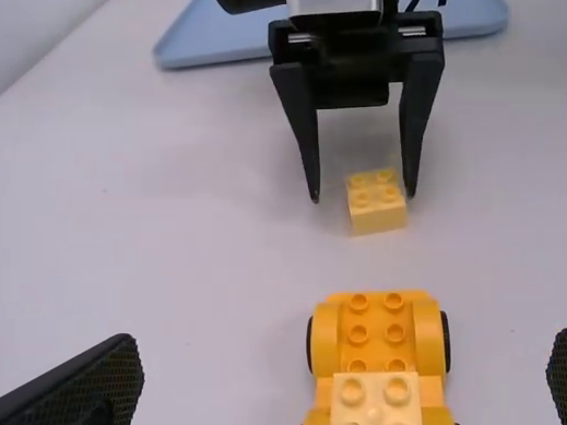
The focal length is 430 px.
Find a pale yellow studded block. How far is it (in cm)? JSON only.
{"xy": [376, 410], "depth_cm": 14.8}
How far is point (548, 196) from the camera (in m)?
0.263
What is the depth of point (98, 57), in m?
0.507
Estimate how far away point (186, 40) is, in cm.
49.7
